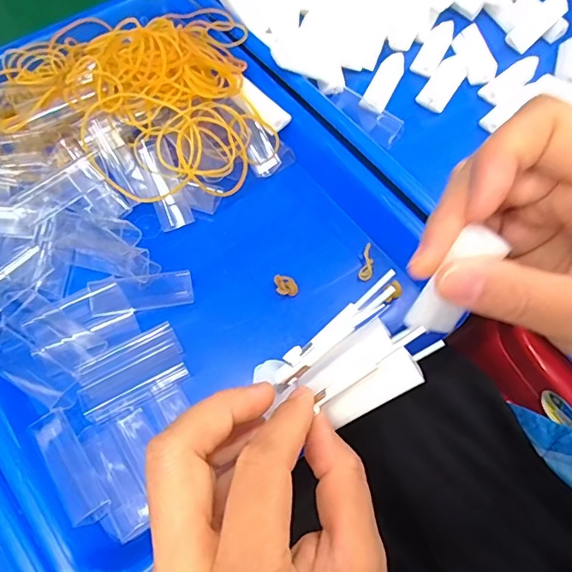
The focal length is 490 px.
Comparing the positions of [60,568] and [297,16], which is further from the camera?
[297,16]

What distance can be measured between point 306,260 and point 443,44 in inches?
8.61

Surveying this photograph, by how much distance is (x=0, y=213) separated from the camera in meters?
0.284

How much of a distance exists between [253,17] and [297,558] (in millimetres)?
371

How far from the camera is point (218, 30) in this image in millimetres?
342

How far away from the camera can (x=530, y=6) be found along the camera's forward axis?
38.5 cm

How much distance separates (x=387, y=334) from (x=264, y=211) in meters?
0.141

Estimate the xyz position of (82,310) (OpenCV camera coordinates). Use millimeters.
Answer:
(-110, 13, 263)

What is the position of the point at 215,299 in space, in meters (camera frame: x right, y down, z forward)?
(-0.041, 0.008, 0.286)

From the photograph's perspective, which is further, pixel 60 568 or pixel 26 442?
pixel 26 442

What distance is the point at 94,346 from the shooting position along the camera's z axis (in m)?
0.260

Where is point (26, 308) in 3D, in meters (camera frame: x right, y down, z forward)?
(-0.135, 0.012, 0.254)

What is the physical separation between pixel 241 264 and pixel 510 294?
169 mm

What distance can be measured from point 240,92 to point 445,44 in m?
0.179

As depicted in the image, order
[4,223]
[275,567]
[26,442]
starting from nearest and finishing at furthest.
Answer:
[275,567] → [26,442] → [4,223]

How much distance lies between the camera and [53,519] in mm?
215

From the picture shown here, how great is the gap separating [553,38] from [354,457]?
38.2 cm

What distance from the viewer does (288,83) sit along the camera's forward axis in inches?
12.89

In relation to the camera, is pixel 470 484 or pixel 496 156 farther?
pixel 470 484

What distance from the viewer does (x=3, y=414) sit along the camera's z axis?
233mm

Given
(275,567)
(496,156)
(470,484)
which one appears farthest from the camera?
(470,484)

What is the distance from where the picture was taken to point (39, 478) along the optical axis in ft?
0.733

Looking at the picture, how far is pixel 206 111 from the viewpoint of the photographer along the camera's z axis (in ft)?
0.994
